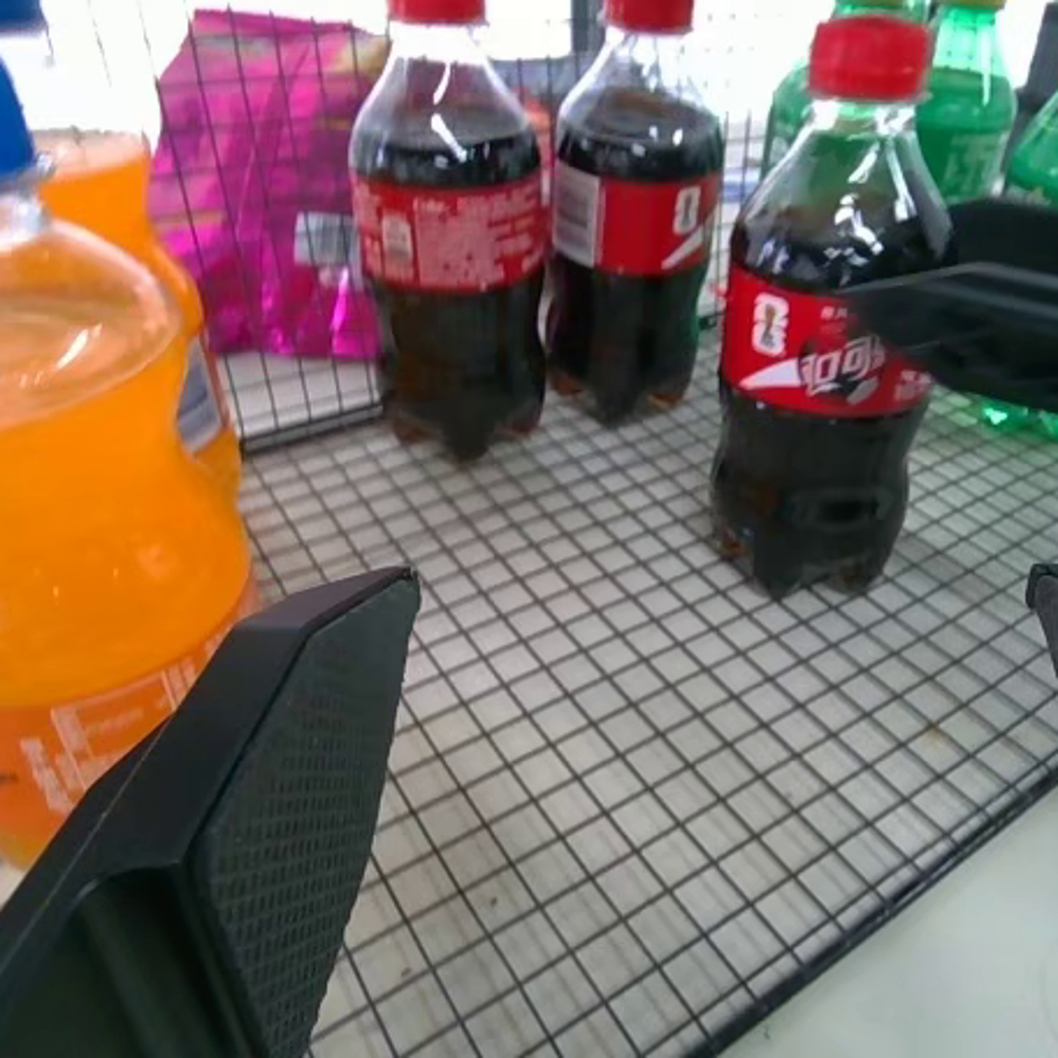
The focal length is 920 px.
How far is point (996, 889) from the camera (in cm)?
20.7
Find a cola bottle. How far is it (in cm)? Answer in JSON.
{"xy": [824, 407], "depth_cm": 24.3}
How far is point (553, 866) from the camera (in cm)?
20.6
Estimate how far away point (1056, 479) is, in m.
0.35
